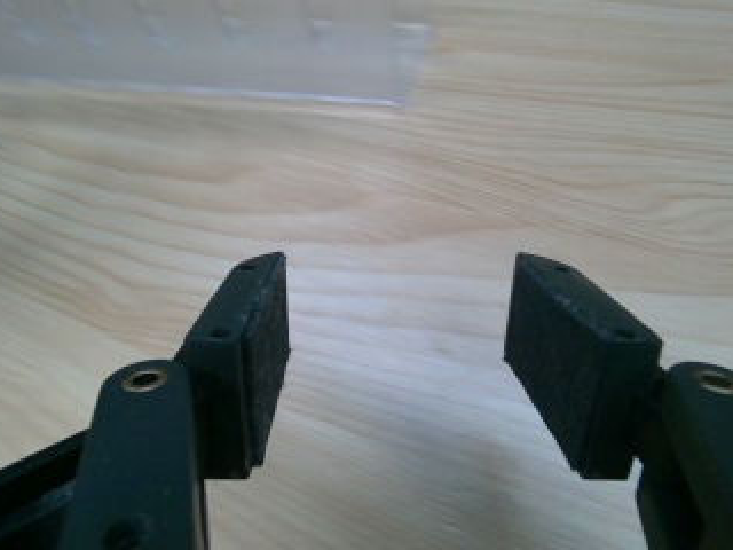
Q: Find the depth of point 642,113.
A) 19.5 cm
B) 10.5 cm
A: A)
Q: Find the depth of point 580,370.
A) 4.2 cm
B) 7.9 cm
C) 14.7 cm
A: B)
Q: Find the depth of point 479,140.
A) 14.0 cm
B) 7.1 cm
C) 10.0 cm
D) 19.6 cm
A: D)
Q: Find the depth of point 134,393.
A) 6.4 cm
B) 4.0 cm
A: A)
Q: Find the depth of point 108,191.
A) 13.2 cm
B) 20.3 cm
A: B)
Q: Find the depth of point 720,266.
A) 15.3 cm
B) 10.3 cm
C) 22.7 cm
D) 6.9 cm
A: A)
